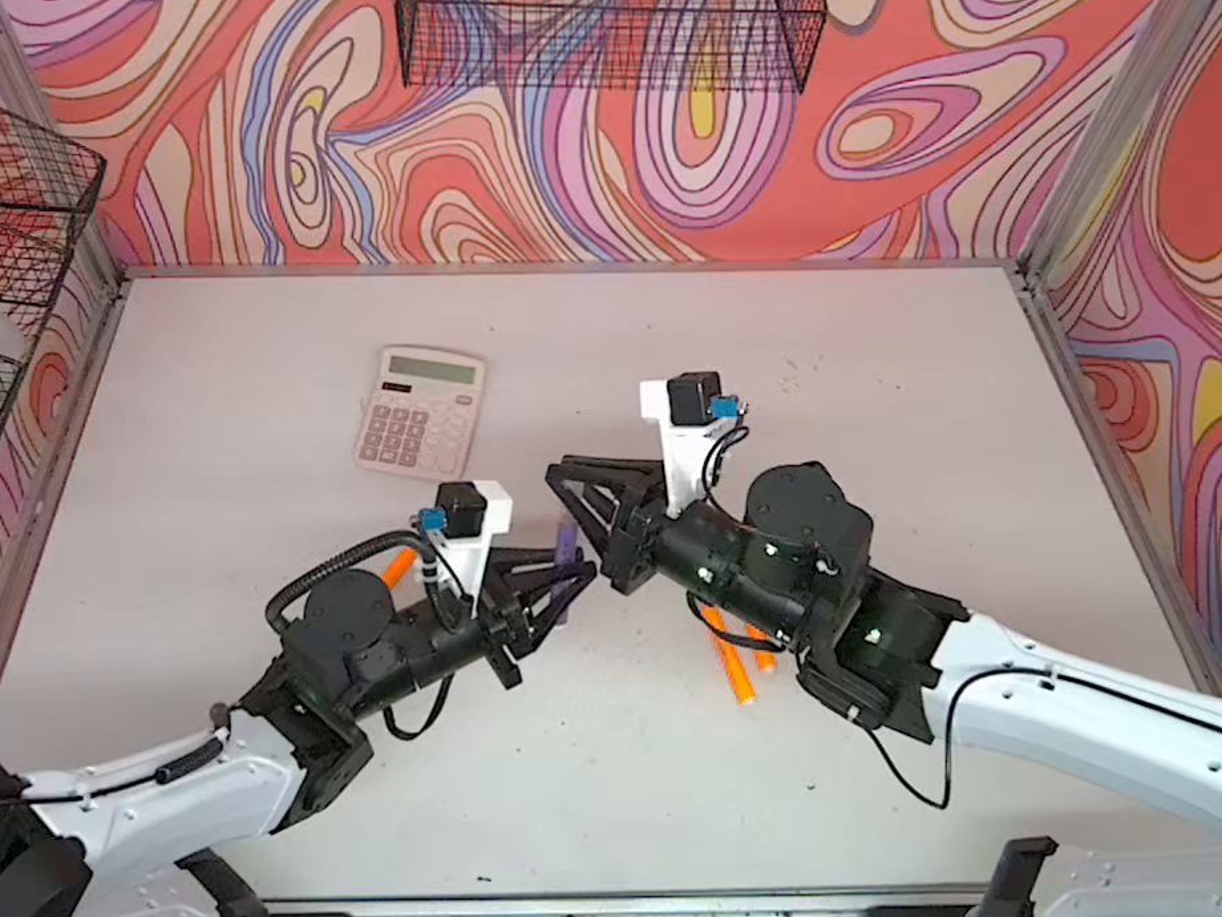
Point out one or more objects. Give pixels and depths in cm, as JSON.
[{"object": "pink calculator", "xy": [417, 417], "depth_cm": 106.3}]
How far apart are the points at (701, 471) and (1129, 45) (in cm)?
79.3
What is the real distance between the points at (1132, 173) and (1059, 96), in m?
0.12
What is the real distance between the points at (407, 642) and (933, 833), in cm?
49.5
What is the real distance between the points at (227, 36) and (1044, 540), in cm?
99.9
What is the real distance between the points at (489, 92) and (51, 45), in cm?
46.6
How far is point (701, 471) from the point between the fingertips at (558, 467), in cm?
11.2
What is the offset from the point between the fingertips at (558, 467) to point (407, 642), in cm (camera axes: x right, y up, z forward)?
-10.6, -11.8, -4.0
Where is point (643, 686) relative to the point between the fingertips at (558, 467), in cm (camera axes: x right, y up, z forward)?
8.3, -22.0, 17.7
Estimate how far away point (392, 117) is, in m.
1.11
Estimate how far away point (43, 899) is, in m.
0.42
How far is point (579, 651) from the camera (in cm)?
91.5
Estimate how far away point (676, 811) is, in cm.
82.1
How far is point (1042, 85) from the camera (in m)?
1.10
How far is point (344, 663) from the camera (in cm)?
61.8
